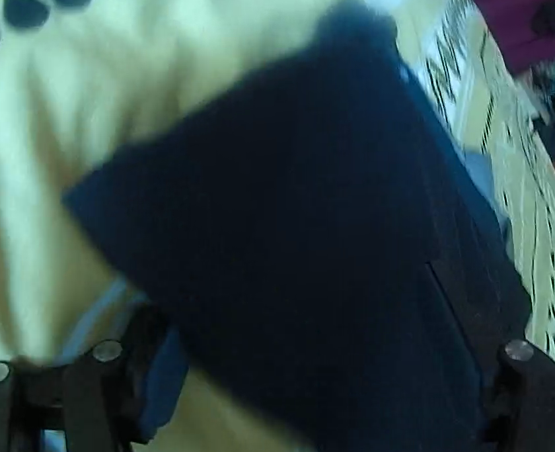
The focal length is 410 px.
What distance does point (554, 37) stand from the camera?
101.2cm

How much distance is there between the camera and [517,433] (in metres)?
0.052

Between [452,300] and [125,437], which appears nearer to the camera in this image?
[125,437]

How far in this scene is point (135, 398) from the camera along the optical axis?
0.070 m

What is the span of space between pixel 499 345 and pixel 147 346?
75 mm

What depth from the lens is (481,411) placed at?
2.47 inches

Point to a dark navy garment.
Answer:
[318,229]

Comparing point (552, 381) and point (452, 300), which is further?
point (452, 300)

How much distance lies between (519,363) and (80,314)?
4.00 inches

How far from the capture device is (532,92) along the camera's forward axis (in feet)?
3.944

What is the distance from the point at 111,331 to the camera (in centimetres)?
9.8

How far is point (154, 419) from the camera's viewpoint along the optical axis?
0.072 meters

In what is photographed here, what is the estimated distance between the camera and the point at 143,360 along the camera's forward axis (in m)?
0.077

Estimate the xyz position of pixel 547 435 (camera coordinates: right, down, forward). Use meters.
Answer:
(0.043, 0.037, 0.049)

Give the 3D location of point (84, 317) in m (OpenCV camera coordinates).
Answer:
(-0.050, 0.025, 0.094)

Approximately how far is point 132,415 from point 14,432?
2.4cm
